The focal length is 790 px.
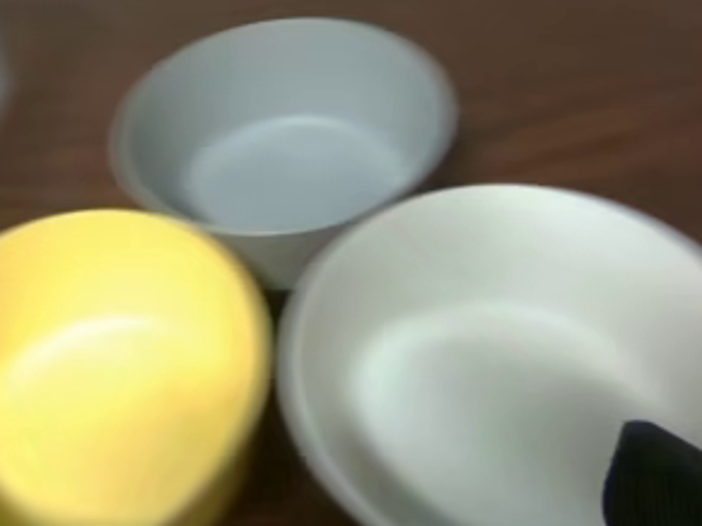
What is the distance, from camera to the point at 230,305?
9.44 inches

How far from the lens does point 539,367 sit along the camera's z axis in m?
0.259

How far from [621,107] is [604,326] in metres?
0.125

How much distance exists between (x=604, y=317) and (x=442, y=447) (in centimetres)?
6.3

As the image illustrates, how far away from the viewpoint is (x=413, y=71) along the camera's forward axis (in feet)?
0.981

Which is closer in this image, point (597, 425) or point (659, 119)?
point (597, 425)

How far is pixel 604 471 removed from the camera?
0.238 m

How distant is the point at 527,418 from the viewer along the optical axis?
9.80 inches

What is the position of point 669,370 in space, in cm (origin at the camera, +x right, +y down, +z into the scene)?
(8.8, 2.9, 24.1)

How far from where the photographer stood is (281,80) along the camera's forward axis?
0.332m

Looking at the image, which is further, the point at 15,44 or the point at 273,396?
the point at 15,44

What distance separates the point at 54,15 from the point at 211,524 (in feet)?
1.042

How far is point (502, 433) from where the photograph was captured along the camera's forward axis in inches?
9.72

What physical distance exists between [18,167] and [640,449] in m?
0.311

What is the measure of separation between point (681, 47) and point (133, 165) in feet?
0.809

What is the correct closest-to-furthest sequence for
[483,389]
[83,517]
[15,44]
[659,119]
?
[83,517]
[483,389]
[659,119]
[15,44]

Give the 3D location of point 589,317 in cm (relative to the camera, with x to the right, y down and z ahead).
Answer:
(7.2, 1.6, 25.8)

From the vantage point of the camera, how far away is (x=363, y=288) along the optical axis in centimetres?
24.9

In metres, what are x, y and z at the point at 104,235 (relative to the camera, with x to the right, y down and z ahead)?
(-0.082, -0.009, 0.253)

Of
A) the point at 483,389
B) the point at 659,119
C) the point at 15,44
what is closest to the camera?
the point at 483,389

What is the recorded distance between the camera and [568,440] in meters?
0.244

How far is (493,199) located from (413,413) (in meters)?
0.070

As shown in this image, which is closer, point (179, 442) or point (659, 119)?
point (179, 442)
